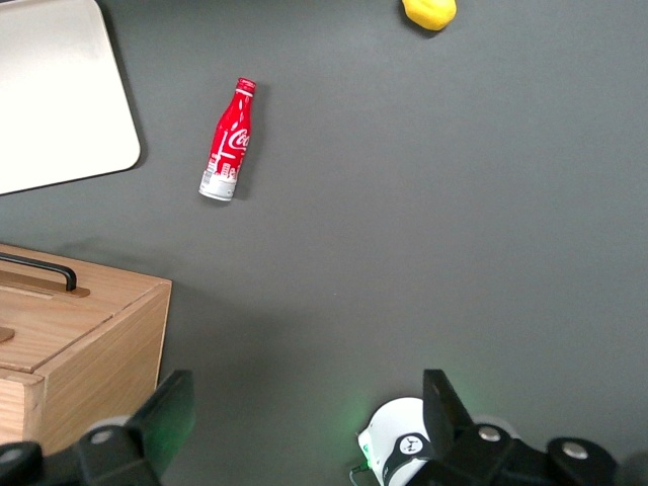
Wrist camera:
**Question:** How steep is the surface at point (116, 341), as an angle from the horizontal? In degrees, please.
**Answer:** 87

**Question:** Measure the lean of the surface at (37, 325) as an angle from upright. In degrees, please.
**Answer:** 2

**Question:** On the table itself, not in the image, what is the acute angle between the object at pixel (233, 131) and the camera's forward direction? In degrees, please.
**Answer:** 21

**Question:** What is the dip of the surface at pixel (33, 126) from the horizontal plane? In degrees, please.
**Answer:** 1

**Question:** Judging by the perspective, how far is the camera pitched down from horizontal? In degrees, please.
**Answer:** 79

